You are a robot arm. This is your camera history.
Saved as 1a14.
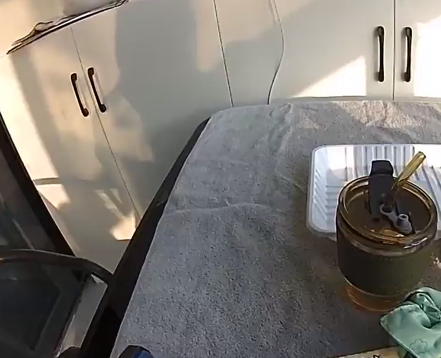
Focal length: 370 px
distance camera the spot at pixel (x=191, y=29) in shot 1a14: The depth is 80.8 centimeters.
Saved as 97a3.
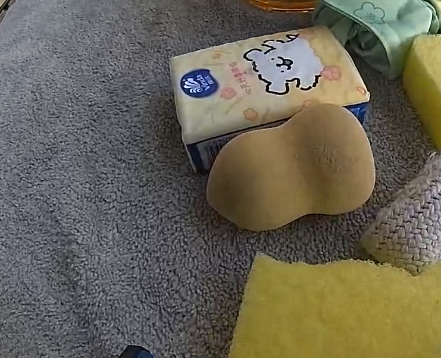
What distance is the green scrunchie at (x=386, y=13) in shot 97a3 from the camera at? It's roughly 14.6 centimeters from the lens.
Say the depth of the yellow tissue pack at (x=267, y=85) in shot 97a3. About 14.2 centimeters.
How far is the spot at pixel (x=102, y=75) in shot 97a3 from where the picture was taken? Maybe 20.9 centimeters.
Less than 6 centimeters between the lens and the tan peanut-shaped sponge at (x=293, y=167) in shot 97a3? no
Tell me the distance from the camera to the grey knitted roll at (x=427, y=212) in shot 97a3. Roughly 10.8 centimeters.
